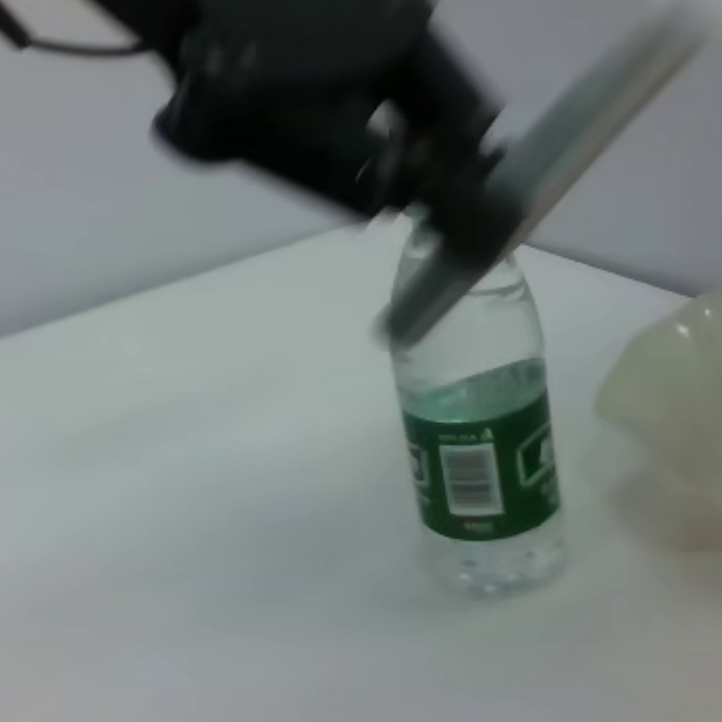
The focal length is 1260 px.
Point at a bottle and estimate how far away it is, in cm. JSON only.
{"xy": [473, 390], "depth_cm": 47.7}
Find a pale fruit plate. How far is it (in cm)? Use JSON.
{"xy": [689, 390], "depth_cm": 58.3}
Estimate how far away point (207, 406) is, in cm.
74.6
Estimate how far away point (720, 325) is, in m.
0.599
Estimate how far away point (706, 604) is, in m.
0.487
